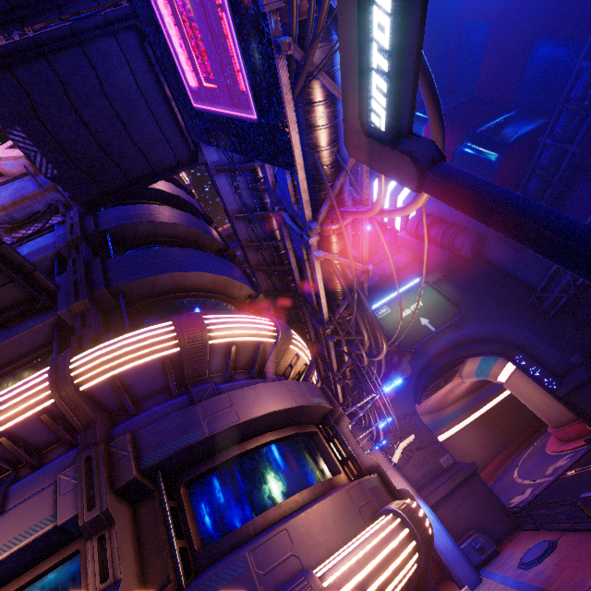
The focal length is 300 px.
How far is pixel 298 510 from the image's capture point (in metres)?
4.86

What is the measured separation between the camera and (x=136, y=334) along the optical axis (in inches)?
223

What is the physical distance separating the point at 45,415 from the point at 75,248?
552 cm

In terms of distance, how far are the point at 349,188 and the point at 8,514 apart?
9.78 m

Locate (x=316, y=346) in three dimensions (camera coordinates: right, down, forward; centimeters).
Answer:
(120, 295, 1700)

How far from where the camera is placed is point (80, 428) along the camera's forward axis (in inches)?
200

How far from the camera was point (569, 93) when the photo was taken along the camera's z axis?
1126 inches

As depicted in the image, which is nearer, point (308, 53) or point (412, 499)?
point (308, 53)

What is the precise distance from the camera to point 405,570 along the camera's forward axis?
4078 millimetres

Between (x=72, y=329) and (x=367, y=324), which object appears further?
(x=367, y=324)

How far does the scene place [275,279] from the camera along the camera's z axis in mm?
15461

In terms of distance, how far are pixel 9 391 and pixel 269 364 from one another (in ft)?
15.8

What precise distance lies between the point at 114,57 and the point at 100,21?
2.27 ft

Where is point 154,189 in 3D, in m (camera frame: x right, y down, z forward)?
(-5.82, -4.37, 12.20)

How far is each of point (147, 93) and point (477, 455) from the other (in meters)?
64.4

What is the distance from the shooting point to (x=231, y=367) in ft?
21.0

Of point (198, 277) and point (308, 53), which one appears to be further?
point (198, 277)

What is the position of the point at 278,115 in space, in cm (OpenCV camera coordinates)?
(-35, -369, 607)

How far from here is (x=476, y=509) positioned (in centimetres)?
1978

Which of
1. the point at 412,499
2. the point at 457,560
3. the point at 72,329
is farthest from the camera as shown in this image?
the point at 457,560

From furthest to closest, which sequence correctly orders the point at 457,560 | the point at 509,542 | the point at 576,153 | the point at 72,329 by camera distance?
1. the point at 576,153
2. the point at 509,542
3. the point at 457,560
4. the point at 72,329

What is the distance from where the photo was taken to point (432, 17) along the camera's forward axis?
36.1m

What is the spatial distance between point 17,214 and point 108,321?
230 inches
